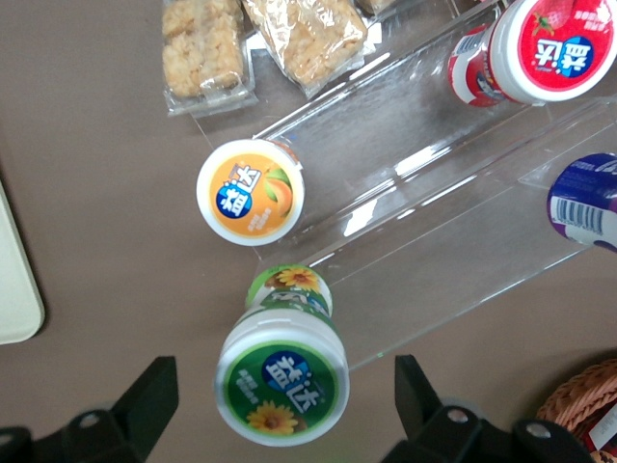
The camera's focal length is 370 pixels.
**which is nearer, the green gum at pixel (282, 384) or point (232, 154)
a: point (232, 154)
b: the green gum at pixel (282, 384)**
b

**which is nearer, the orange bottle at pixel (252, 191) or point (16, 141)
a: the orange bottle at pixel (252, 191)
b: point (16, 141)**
a

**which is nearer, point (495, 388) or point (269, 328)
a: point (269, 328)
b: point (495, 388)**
a

